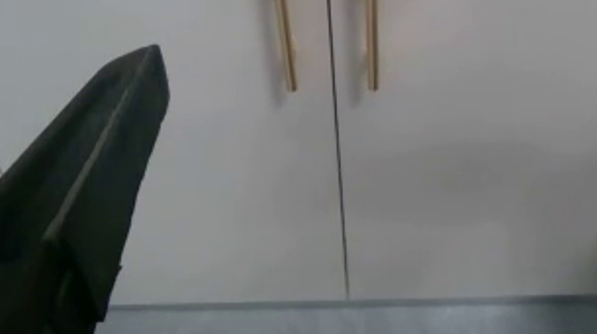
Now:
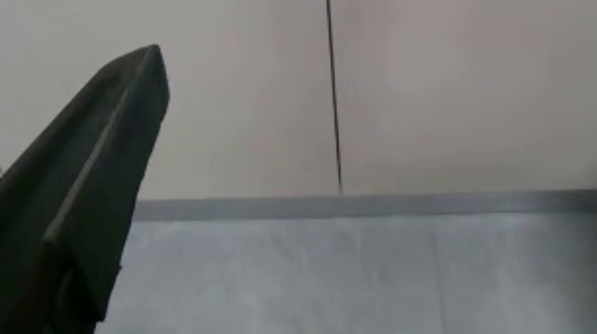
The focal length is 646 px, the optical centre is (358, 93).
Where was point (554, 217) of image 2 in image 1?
[530, 315]
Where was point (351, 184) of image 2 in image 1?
[356, 291]
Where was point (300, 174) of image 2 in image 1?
[314, 287]
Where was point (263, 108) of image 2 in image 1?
[285, 243]
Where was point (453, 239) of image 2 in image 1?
[442, 330]
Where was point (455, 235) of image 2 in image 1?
[443, 326]
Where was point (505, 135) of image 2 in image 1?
[484, 260]
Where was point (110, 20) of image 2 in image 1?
[166, 190]
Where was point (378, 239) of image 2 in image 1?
[379, 329]
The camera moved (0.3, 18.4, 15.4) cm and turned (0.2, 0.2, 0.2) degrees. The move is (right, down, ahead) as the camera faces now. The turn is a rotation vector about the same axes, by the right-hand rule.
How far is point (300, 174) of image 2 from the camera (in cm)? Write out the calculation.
Same point in image 1: (314, 287)
Lens distortion: small
Corrected for the turn = (314, 287) rotated by (-0.2, -0.2, -0.2) degrees = (312, 290)
Parallax in y = 290 - 174 = 116 px
Pixels from centre = 290 - 93 = 197 px
Depth = (focal length · move down - pixels from centre · move ahead) / parallax = (646 · 18.4 - 197 · 15.4) / 116 = (11886.4 - 3033.8) / 116 = 8852.6 / 116 = 76.3 cm
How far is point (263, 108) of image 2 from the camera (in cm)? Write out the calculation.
Same point in image 1: (285, 243)
Lens distortion: small
Corrected for the turn = (285, 243) rotated by (-0.2, -0.2, -0.2) degrees = (283, 246)
Parallax in y = 246 - 108 = 138 px
Pixels from centre = 246 - 93 = 153 px
Depth = (focal length · move down - pixels from centre · move ahead) / parallax = (646 · 18.4 - 153 · 15.4) / 138 = (11886.4 - 2356.2) / 138 = 9530.2 / 138 = 69.1 cm
